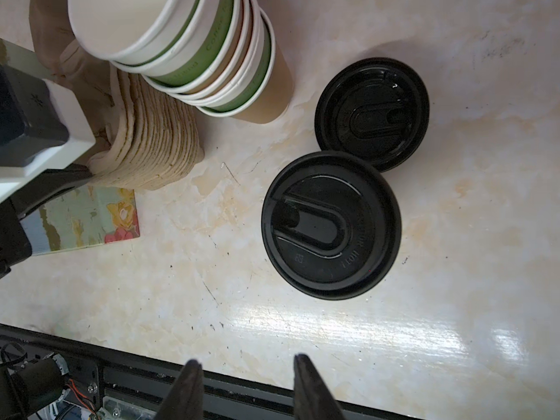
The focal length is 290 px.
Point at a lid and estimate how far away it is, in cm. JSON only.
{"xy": [330, 219], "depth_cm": 17.5}
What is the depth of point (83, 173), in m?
0.241
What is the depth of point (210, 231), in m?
0.360
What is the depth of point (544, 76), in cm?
22.6
